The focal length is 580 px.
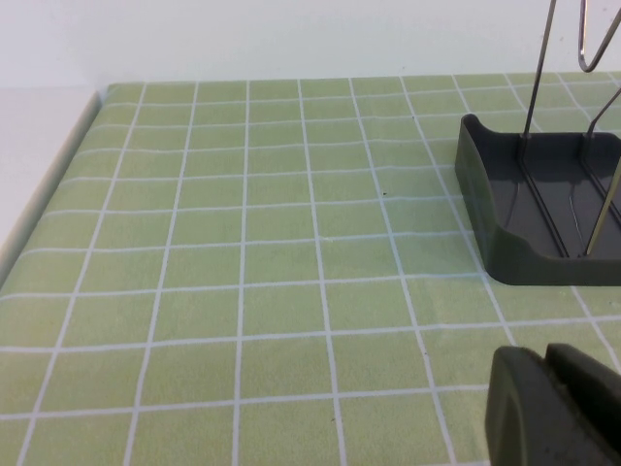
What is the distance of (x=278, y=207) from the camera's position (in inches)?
16.35

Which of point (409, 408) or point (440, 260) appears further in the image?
point (440, 260)

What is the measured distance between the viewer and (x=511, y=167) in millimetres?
453

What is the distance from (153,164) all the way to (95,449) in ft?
0.810

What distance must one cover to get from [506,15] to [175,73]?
314 millimetres

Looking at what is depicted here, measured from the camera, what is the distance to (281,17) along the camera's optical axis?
53.8 centimetres

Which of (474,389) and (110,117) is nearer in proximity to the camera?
(474,389)

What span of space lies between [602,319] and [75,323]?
29.4 centimetres

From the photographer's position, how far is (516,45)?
1.827ft

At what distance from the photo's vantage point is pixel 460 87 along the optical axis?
1.818 ft

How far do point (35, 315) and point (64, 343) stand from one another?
0.032 m

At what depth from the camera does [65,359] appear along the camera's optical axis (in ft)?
1.028

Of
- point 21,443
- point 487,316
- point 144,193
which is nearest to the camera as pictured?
point 21,443

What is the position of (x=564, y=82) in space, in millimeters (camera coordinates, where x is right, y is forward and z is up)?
(243, 557, 150)

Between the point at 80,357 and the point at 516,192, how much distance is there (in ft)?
1.021

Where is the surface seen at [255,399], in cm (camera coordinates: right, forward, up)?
(-2.5, 29.1, -7.9)

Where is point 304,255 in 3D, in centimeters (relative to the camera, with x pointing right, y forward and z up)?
(-0.2, 37.4, -1.0)

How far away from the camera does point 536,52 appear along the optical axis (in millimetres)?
562

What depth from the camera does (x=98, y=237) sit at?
39.3 centimetres

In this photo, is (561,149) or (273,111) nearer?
(561,149)

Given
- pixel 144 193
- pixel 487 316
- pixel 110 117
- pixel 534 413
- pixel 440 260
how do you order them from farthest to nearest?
pixel 110 117
pixel 144 193
pixel 440 260
pixel 487 316
pixel 534 413

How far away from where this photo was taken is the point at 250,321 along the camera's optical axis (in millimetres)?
331

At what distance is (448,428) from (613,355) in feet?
0.336
